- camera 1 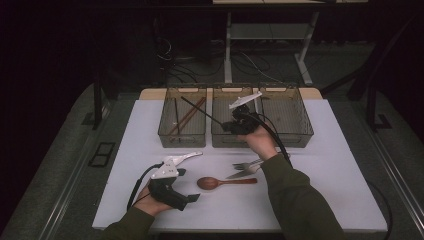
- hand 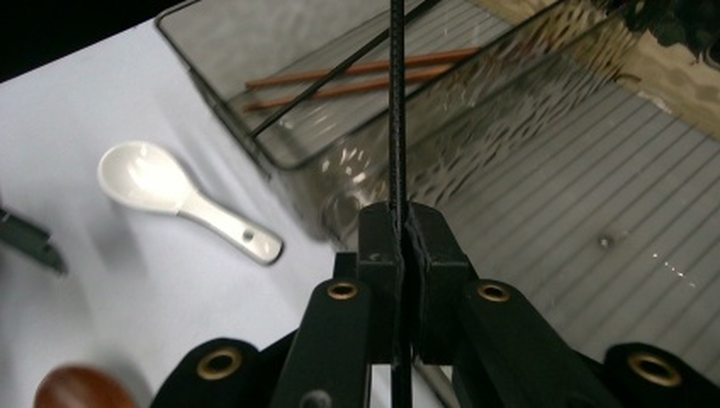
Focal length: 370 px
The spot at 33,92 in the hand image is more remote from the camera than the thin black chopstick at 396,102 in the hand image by 0.217 meters.
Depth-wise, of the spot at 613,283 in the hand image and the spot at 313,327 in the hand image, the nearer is the spot at 313,327 in the hand image.
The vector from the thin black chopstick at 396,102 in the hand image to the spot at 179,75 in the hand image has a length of 0.279 meters.
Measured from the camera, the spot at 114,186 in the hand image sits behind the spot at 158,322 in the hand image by 0.032 meters.
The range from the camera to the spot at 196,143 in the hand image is 0.269 meters.
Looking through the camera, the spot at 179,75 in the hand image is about 0.310 meters away.
